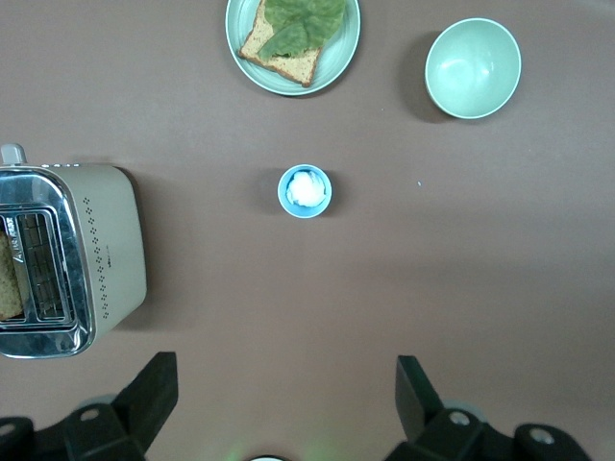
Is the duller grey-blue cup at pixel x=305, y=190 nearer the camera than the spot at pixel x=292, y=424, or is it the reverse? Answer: The duller grey-blue cup at pixel x=305, y=190
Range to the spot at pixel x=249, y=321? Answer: Around 66.5cm
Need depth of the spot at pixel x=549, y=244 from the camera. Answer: Around 62.6cm
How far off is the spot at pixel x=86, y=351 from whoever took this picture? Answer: Around 68.3cm
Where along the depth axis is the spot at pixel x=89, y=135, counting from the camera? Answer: Around 60.8cm
